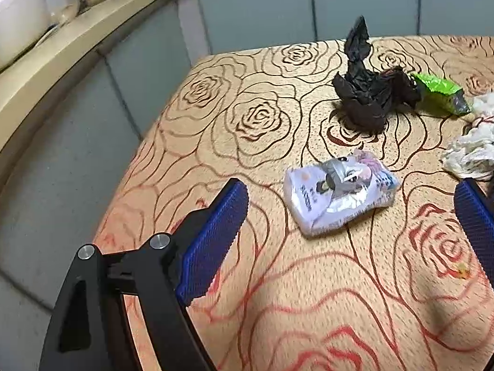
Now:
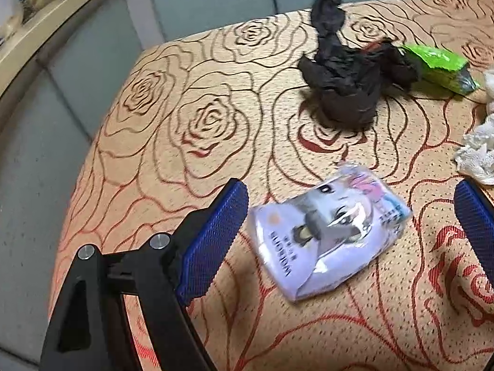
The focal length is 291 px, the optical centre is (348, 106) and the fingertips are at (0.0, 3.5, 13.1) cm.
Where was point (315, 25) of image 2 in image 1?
[347, 53]
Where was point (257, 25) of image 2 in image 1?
[301, 48]
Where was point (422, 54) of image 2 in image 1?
[426, 81]
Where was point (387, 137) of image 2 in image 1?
[393, 140]
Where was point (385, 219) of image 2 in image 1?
[379, 182]
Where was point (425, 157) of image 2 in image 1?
[420, 156]
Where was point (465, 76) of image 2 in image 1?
[461, 101]
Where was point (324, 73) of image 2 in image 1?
[350, 87]
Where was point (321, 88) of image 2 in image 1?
[348, 98]
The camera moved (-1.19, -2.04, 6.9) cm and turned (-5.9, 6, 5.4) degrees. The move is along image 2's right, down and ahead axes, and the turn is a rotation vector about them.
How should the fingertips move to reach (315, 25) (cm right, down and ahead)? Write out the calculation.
Match in image 1: (347, 53)
Lens distortion: small
With the camera's turn undone = (347, 53) rotated by (5.9, -6, -5.4) degrees = (309, 23)
Parallax in x = 309 - 315 = -6 px, too small to triangulate
Depth ≈ 17.3 cm
Right of the camera ≈ -2.0 cm
Down from the camera ≈ -5.0 cm
From the fingertips = (right, down, depth) - fingertips = (-2.0, -5.0, 17.3) - (0.0, 3.5, 13.1) = (-2.0, -8.5, 4.2) cm
Between the fingers? no
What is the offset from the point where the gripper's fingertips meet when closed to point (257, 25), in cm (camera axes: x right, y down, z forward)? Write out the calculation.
Match in image 1: (301, 48)
Lens distortion: small
With the camera's turn undone = (301, 48) rotated by (5.9, -6, -5.4) degrees = (260, 21)
Parallax in y = 21 - 25 = -4 px, too small to triangulate
Depth ≈ 33.5 cm
Right of the camera ≈ -11.2 cm
Down from the camera ≈ -9.9 cm
From the fingertips = (right, down, depth) - fingertips = (-11.2, -9.9, 33.5) - (0.0, 3.5, 13.1) = (-11.2, -13.4, 20.4) cm
Between the fingers? no
